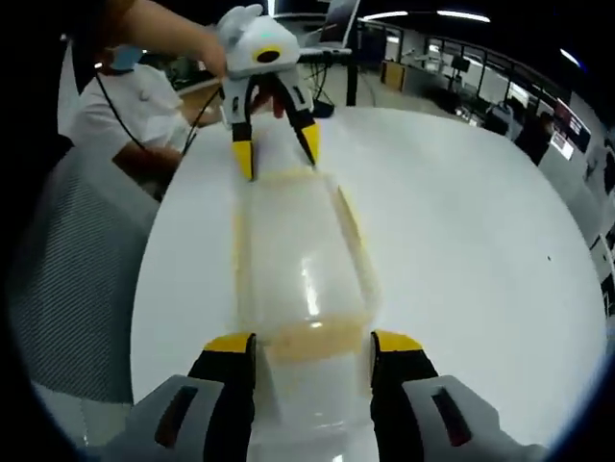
farther from viewpoint the surface at 426,177 vs the white table at 461,231 = The surface at 426,177.
depth to the surface at 433,337 = 13.3cm.
front-most of the surface at 298,278, the surface at 341,138 = The surface at 298,278.
true distance the surface at 433,337 to the white table at 461,231 = 13.7cm.
sensor-to-surface at 381,73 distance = 332.6cm.
the surface at 184,141 z distance from camera = 51.6cm.
the surface at 301,132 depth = 21.5cm.
